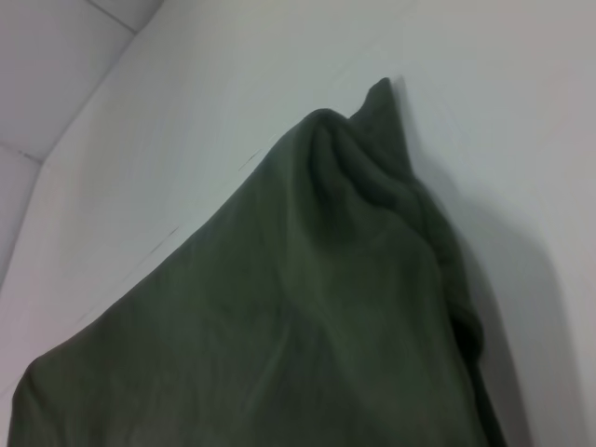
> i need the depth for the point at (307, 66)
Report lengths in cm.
Depth: 45 cm.
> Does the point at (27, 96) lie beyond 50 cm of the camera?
Yes
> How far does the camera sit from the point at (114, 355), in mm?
It's roughly 483 mm from the lens.
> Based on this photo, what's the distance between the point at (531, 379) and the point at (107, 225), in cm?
Roughly 58 cm in a straight line.
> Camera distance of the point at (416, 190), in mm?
Estimated at 283 mm.
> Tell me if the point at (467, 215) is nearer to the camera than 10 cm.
No
